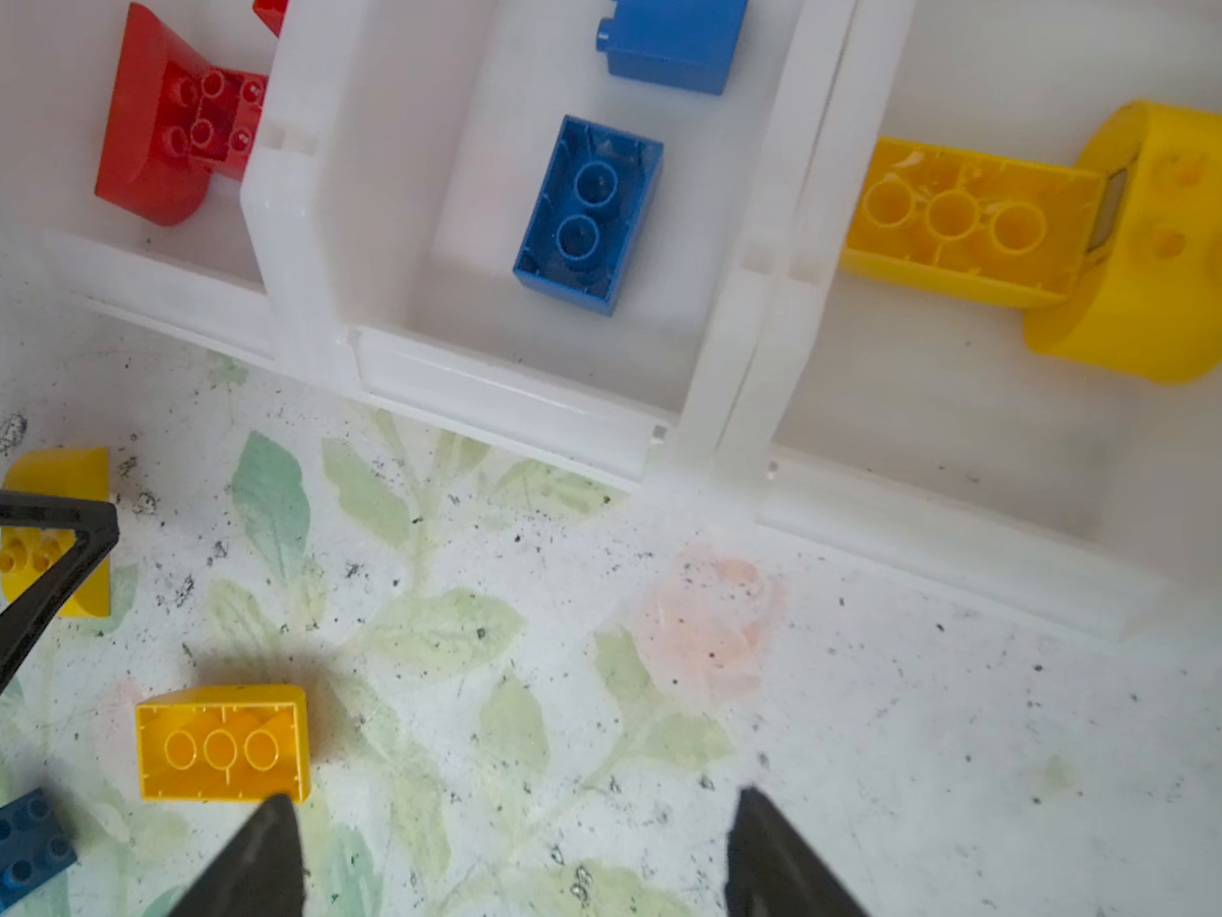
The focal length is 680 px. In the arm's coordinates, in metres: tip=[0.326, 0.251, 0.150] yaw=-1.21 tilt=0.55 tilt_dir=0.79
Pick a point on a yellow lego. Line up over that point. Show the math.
Yellow lego: at (223, 741)
Spot straight below the gripper: (609, 611)
Error right in the picture ≈ -0.130 m
Error up in the picture ≈ -0.043 m
Picture right, in the arm's axes = (cos(yaw), sin(yaw)) = (cos(-1.21), sin(-1.21)) = (0.353, -0.936)
Picture up, in the arm's axes = (-sin(yaw), cos(yaw)) = (0.936, 0.353)
Move = error right * picture right + error up * picture up = -0.130 * (0.353, -0.936) + (-0.043) * (0.936, 0.353) = (-0.086, 0.107) m
Goal = tip + move = (0.326, 0.251) + (-0.086, 0.107) = (0.240, 0.358) m
Length of the move = sqrt((-0.086)^2 + 0.107^2) = 0.137 m
Already lined up (within 0.02 m)? 0.137 >= 0.02, so no
